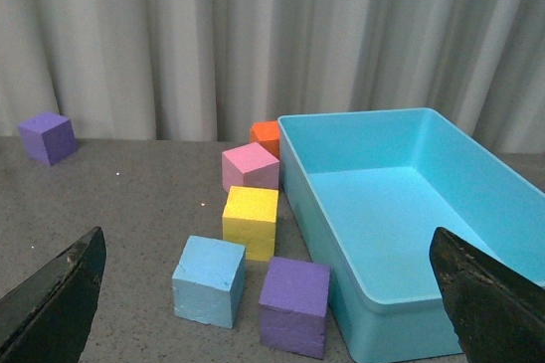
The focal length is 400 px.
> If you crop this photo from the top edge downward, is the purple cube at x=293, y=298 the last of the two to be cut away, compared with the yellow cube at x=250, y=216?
yes
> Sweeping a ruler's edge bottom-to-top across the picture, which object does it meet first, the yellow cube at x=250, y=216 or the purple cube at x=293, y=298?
the purple cube
